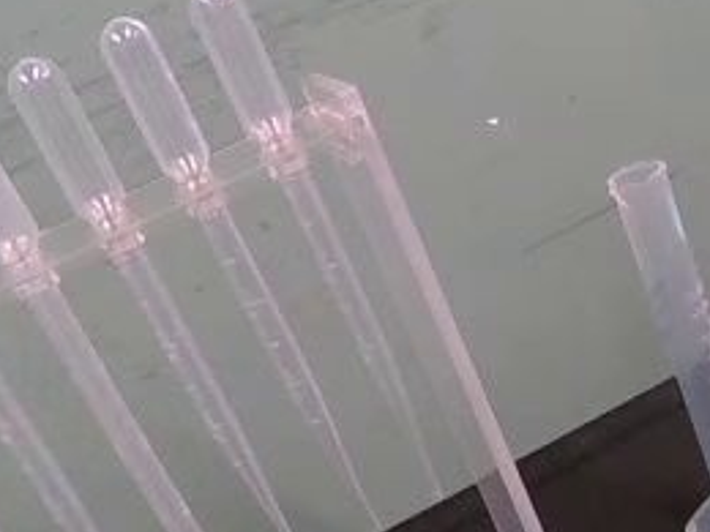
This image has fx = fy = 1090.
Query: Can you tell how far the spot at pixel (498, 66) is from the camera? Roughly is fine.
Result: ~62 cm
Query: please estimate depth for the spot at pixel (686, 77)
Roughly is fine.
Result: ~65 cm
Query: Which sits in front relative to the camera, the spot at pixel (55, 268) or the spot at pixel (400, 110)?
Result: the spot at pixel (55, 268)
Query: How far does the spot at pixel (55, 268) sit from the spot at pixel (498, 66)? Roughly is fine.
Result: ~40 cm
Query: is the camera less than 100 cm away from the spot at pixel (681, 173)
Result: yes
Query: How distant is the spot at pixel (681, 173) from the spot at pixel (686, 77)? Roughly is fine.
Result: ~6 cm
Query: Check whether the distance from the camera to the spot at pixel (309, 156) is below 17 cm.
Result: no
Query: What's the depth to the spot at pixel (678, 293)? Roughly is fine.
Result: ~28 cm
